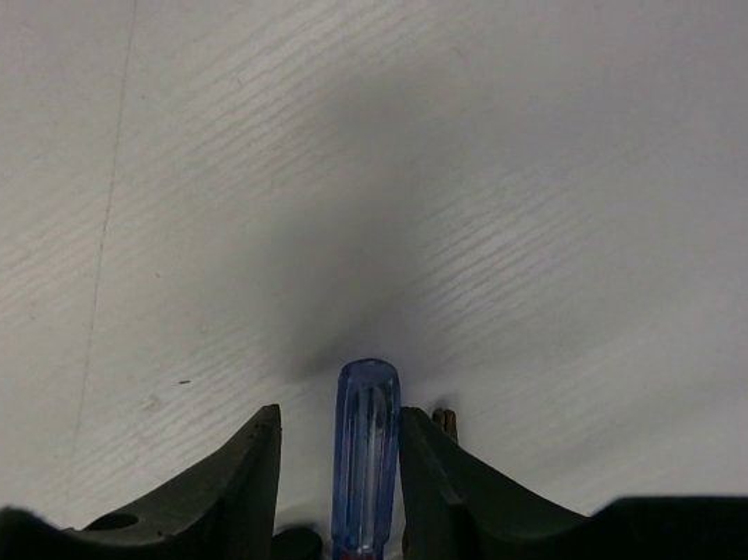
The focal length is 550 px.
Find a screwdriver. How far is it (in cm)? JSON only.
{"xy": [367, 413], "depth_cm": 15.3}
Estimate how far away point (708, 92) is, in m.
0.134
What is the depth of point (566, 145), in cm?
13.9
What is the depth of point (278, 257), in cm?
14.9
